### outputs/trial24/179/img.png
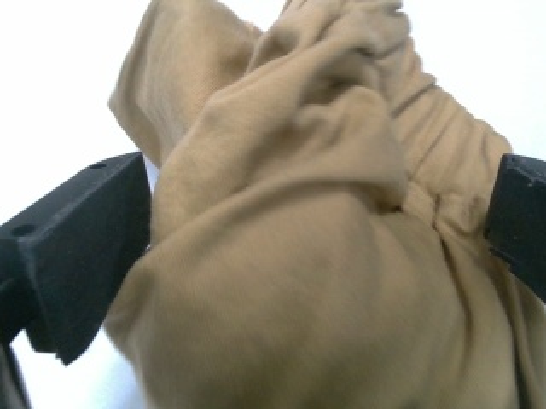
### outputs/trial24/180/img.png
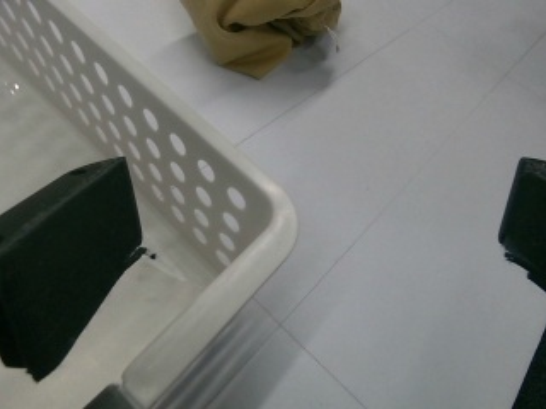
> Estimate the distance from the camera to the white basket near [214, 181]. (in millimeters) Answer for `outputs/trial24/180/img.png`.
131
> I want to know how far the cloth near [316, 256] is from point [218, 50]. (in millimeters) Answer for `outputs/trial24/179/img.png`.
59
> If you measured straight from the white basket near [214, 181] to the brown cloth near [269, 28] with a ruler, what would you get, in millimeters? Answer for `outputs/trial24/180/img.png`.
159
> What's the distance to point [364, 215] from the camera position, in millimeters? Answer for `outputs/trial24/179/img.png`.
67
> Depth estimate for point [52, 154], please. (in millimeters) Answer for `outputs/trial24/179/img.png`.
162
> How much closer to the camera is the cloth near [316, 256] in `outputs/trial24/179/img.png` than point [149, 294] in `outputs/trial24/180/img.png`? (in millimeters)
110
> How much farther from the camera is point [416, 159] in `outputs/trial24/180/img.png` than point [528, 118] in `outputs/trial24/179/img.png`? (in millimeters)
72
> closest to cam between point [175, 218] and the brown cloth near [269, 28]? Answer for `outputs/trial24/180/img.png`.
point [175, 218]
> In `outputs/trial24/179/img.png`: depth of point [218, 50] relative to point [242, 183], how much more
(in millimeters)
31
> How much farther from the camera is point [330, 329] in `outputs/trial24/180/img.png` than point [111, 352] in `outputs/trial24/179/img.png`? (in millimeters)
39
